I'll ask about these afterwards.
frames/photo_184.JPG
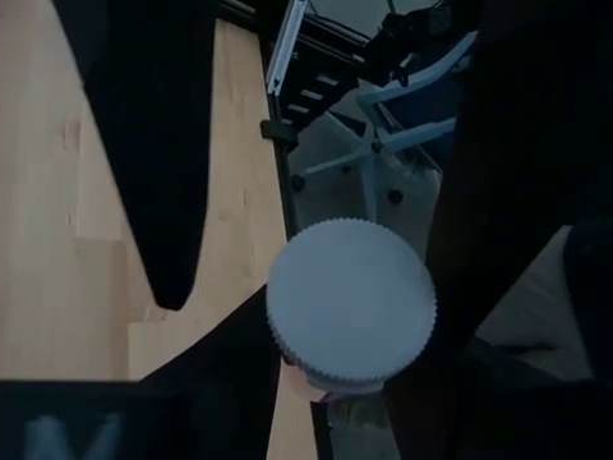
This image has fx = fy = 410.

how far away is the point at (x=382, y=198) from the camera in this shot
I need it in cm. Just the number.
214.7

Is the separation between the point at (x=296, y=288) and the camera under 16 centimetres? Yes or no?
Yes.

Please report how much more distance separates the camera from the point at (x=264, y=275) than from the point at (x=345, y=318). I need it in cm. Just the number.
41.9

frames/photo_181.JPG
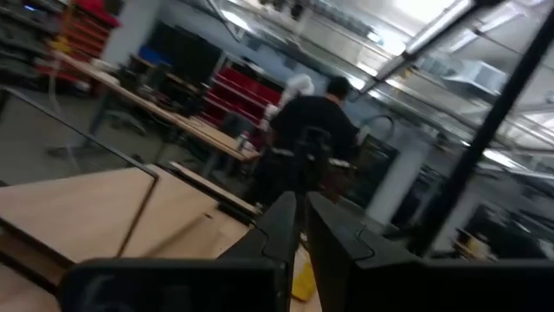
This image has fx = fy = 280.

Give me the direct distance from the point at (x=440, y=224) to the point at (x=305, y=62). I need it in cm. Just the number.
428.4

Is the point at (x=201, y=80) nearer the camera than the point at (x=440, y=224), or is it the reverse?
point at (x=440, y=224)

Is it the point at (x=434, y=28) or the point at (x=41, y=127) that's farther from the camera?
point at (x=41, y=127)

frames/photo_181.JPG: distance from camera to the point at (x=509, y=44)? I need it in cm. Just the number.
310.6

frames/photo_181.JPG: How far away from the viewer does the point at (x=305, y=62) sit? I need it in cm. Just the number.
463.3

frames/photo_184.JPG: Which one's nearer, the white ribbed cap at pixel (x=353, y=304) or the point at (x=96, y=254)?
white ribbed cap at pixel (x=353, y=304)

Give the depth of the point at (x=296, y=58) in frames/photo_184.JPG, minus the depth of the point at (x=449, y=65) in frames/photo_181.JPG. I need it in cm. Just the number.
-296.9

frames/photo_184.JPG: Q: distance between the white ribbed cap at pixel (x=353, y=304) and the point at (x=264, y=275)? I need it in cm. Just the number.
42.4

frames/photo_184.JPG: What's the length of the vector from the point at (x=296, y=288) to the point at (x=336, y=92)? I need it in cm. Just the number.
76.7

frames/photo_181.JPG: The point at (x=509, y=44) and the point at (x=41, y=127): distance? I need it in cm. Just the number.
501.3

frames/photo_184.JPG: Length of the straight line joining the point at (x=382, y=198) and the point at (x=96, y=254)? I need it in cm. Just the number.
187.3

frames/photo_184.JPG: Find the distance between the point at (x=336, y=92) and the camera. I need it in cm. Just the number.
78.6

